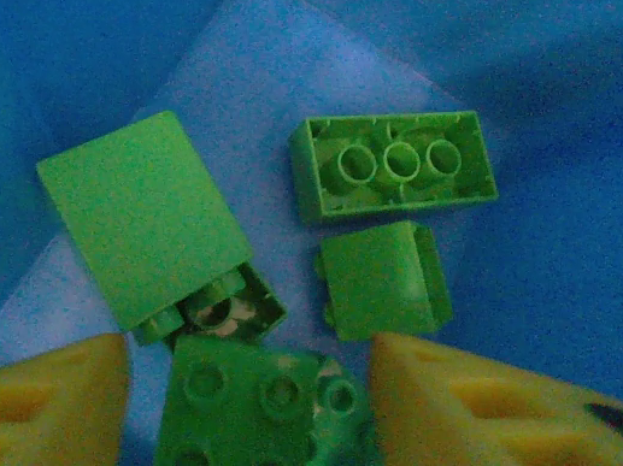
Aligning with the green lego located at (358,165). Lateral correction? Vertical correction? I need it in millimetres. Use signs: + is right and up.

36, 10

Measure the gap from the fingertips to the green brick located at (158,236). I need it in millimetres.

30

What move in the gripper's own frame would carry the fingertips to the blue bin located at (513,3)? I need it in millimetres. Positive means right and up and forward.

81, 58, 84

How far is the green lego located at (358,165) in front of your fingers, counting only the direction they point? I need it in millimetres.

71

